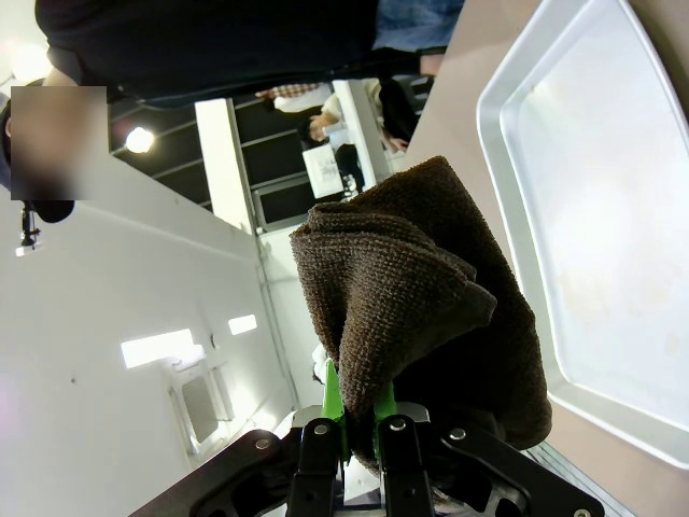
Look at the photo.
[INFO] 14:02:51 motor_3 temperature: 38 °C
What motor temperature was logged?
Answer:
38 °C
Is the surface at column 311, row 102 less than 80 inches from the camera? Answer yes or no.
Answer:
no
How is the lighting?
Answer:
The room is brightly lit, with some overexposed ceiling lights.
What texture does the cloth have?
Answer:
Rough, looped terry-like weave
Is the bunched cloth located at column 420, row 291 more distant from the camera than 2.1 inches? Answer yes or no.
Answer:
yes
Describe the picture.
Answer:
A gripper with green fingertips holds a dark brown cloth beside a white tray on a table, with people in a bright room behind, all seen sideways.
